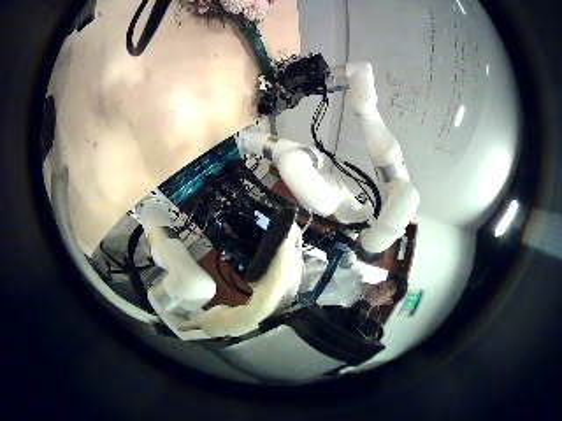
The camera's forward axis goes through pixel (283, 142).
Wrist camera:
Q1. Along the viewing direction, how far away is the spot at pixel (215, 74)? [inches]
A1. 12.5

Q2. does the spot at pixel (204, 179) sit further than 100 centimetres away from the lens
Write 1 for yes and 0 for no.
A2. 0

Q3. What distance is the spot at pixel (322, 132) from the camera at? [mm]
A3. 1319

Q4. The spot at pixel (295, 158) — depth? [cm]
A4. 32.3

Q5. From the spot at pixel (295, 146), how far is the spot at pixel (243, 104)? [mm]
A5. 227

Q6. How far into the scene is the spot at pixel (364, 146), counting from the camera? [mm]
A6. 1098

